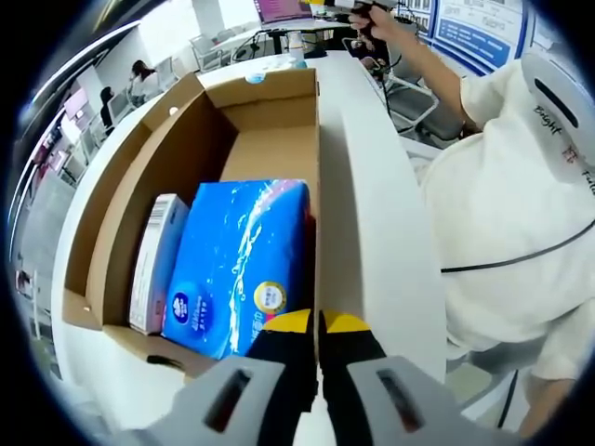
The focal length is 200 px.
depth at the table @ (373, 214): 0.196m
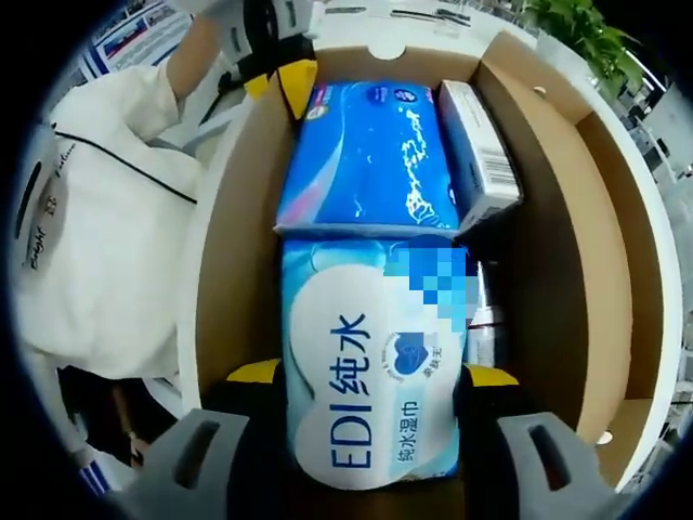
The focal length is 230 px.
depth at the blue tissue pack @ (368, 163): 0.115m
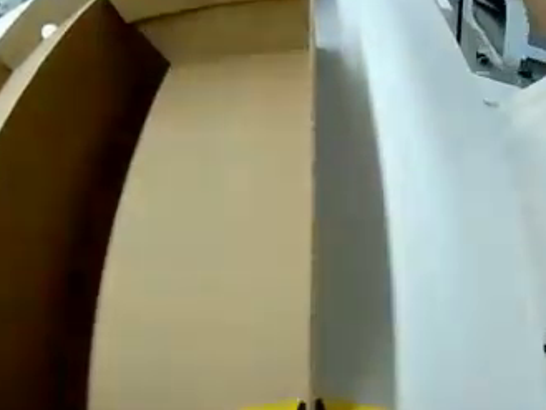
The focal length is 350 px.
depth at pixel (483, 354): 0.139m
